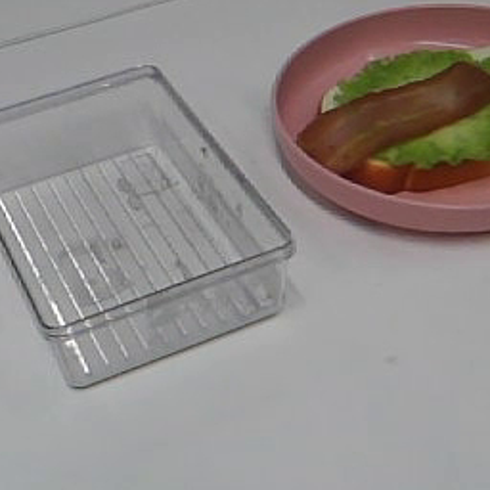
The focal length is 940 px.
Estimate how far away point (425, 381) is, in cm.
46.5
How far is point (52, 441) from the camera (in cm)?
45.4
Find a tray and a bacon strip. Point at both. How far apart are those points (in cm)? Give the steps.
Tray: pixel (144, 247), depth: about 54.3 cm
Bacon strip: pixel (381, 119), depth: about 54.9 cm
Gap across the image: about 15.6 cm
Depth gap = 54.9 - 54.3 = 0.6 cm
Distance = sqrt(gap across the image^2 + depth gap^2) = sqrt(15.6^2 + 0.6^2) = 15.6 cm
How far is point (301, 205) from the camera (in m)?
0.559
